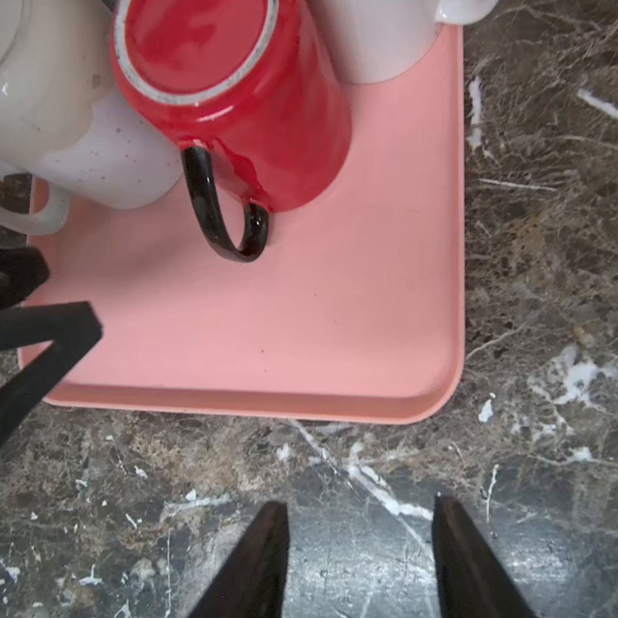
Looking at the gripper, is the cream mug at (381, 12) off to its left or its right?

Going by the photo, right.

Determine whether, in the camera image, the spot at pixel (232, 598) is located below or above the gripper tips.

The spot at pixel (232, 598) appears below the gripper tips in the camera image.

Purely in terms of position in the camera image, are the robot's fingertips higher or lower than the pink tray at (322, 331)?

In the camera image, the robot's fingertips appear lower than the pink tray at (322, 331).

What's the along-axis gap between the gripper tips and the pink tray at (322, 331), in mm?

Roughly 122 millimeters ahead of the tips.

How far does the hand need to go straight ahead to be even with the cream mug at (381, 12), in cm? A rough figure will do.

Approximately 15 centimeters.

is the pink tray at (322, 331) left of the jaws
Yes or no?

yes

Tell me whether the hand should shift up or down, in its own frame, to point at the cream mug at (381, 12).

To aim directly at the cream mug at (381, 12), the end effector must shift, in its own frame, up.

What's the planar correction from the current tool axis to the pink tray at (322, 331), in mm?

Shift 19 millimeters to the left and 21 millimeters down.

